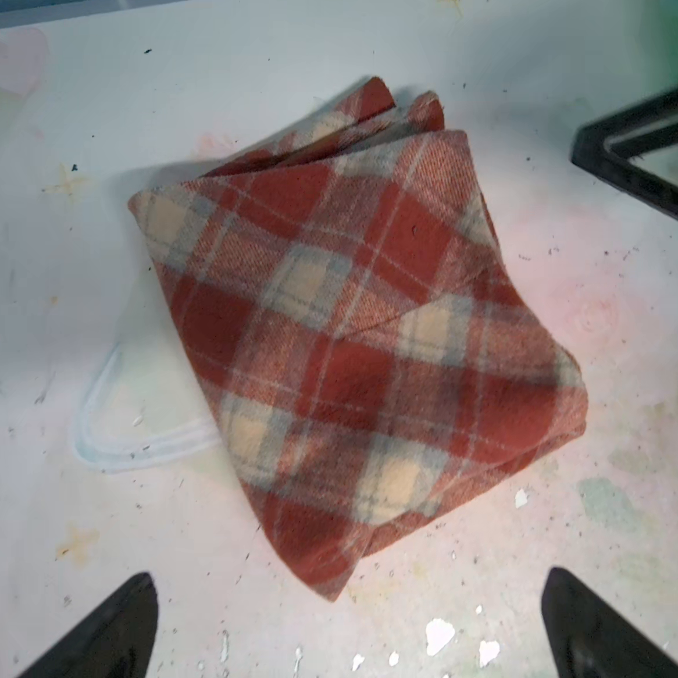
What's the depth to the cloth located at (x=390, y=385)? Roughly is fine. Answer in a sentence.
The camera's distance to the cloth located at (x=390, y=385) comes out to 23 cm.
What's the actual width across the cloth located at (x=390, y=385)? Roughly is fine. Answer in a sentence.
The real-world width of the cloth located at (x=390, y=385) is close to 19 cm.
